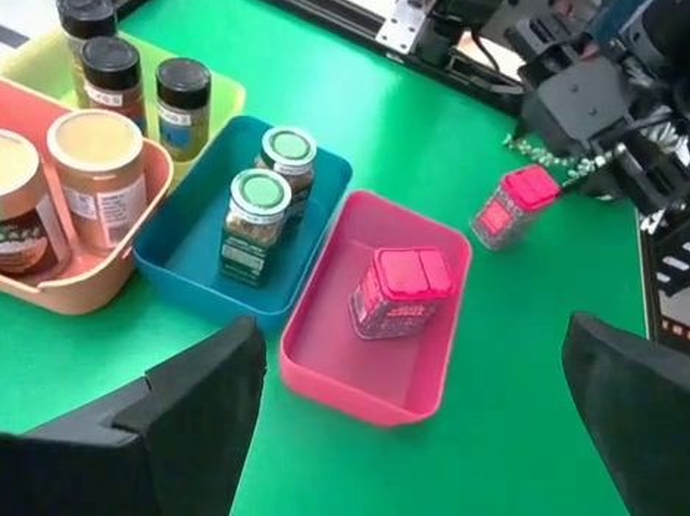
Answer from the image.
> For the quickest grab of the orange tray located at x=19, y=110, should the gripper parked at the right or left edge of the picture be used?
left
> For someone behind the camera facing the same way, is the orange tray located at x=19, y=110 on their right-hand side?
no
